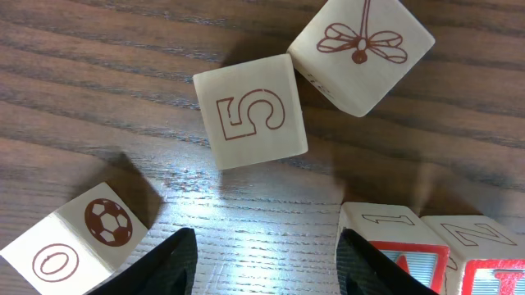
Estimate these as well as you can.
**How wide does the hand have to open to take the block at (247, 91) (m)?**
approx. 0.029 meters

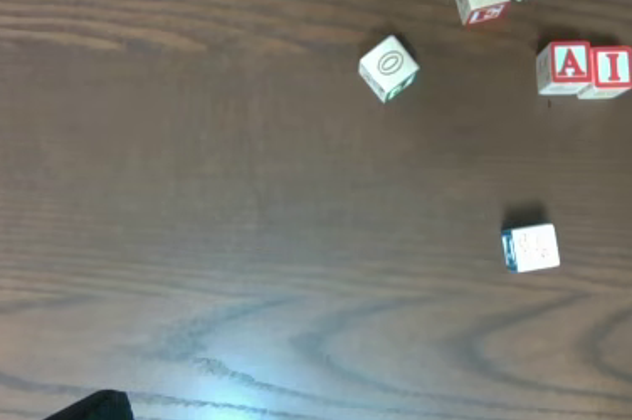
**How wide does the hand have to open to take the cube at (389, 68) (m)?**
approx. 0.035 meters

